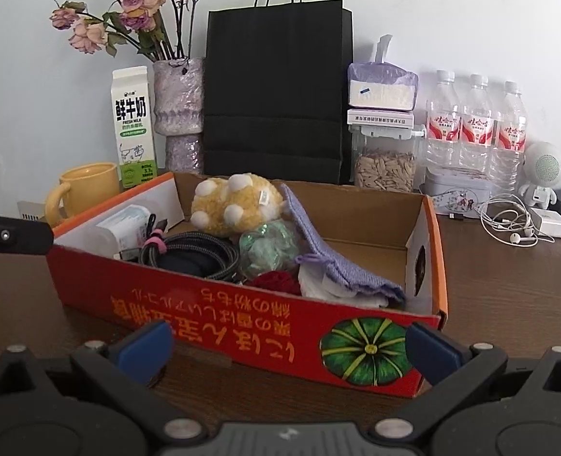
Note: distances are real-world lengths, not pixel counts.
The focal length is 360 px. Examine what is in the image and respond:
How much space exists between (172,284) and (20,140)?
47.74 inches

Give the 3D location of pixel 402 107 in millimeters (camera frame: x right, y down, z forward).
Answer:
(178, -179, 489)

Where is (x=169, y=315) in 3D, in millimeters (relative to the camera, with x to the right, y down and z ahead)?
(-80, 62, 244)

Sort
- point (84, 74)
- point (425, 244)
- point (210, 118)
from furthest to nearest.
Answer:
point (84, 74)
point (210, 118)
point (425, 244)

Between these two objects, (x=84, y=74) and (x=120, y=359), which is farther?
(x=84, y=74)

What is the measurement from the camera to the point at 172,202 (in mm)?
467

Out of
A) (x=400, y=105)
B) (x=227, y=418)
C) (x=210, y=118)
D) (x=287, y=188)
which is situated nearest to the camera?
(x=227, y=418)

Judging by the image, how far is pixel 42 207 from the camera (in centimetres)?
107.8

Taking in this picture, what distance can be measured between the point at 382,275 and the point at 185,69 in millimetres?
495

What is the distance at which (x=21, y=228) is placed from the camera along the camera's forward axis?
0.513 ft

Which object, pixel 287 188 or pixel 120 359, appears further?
pixel 287 188

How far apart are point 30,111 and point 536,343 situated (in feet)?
4.468

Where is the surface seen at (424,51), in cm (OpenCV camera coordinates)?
(25.5, -31.8, 55.1)

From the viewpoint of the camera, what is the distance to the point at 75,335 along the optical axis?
0.263 m

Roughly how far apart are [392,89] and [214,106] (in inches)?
12.35

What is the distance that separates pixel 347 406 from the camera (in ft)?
0.677

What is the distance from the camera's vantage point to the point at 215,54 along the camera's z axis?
0.580 metres

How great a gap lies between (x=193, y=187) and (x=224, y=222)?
145 mm

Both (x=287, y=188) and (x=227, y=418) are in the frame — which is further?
(x=287, y=188)

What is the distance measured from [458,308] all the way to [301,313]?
181 mm

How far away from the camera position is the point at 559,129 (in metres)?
0.505

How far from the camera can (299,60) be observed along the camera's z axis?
53.3cm

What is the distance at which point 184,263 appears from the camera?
0.324 m
